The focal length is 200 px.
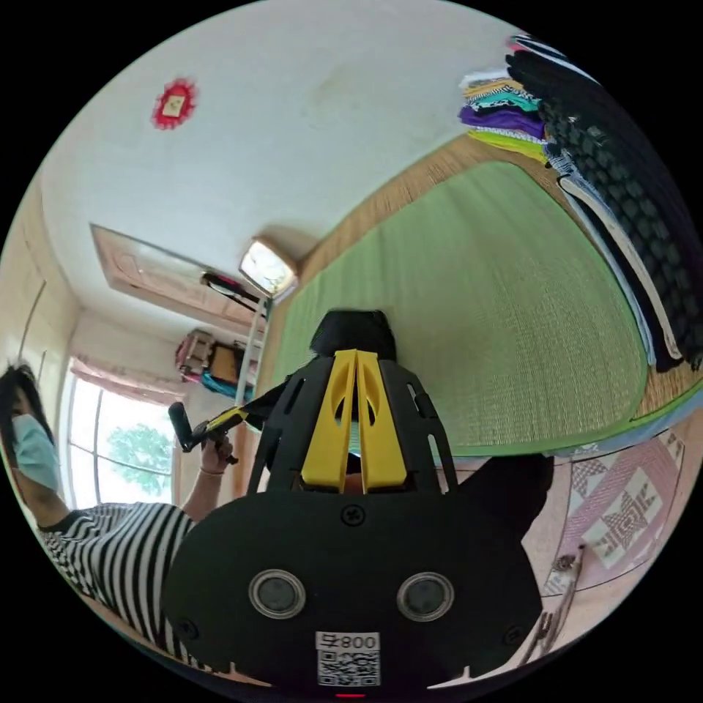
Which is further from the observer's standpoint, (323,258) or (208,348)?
(208,348)

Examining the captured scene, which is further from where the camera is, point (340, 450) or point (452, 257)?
point (452, 257)

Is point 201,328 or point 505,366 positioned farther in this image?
point 201,328

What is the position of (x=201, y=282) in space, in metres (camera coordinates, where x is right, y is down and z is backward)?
(-1.015, -0.486, -1.084)

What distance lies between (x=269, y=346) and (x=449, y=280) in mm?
911

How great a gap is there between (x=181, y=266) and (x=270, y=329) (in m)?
0.844

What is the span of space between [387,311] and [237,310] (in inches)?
65.05

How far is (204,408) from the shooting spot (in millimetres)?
2301

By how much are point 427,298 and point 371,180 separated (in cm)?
60.1

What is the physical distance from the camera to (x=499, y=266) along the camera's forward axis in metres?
0.268

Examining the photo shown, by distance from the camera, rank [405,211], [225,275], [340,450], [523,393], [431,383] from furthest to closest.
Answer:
[225,275]
[405,211]
[431,383]
[523,393]
[340,450]

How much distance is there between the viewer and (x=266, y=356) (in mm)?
1003

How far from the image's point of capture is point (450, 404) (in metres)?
0.279

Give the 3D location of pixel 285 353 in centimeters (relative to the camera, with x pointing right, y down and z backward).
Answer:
(-29.1, -1.1, -83.4)

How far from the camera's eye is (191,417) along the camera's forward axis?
2159mm

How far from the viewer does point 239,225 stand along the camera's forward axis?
789 mm

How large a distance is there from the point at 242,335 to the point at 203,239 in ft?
3.951

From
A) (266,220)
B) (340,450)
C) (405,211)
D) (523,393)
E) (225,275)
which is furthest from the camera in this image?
(225,275)

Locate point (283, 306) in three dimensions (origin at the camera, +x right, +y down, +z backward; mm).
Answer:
(-381, -263, -1039)

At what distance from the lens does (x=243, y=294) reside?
121.7 cm

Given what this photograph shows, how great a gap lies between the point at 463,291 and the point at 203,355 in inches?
92.62

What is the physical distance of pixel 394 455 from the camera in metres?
0.065

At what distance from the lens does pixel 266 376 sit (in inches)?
36.56
